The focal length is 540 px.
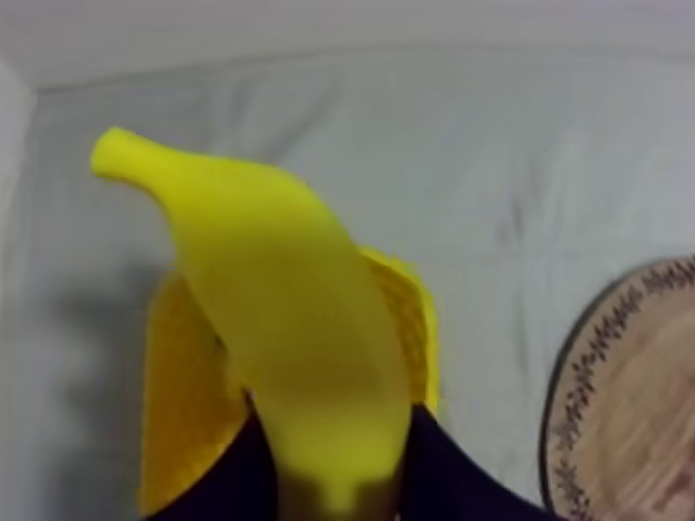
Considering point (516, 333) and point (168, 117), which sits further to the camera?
point (168, 117)

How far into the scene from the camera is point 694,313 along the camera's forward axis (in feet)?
1.377

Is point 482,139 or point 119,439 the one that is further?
point 482,139

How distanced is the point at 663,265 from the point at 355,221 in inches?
11.36

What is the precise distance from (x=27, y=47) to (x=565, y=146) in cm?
53.7

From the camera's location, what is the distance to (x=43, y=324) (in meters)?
0.445

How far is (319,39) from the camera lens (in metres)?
0.485

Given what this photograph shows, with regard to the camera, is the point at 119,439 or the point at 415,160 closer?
the point at 119,439

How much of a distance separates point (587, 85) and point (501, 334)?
273 millimetres

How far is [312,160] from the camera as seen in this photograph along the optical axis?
1.574ft

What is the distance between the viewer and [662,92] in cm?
48.4

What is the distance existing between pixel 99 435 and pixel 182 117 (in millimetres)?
309

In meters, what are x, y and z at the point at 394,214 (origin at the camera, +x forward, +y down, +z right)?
(0.465, -0.040, 0.041)

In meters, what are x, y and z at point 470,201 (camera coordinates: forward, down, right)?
(0.465, -0.052, 0.109)

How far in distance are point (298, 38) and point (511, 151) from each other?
0.227m

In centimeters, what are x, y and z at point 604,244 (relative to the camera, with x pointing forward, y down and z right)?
(44.8, -1.5, 23.3)

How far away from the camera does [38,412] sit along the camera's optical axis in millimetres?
425

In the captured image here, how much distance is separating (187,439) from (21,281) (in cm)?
26.2

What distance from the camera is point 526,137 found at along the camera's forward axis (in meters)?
0.478

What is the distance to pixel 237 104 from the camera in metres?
0.492

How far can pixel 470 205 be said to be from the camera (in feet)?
1.525
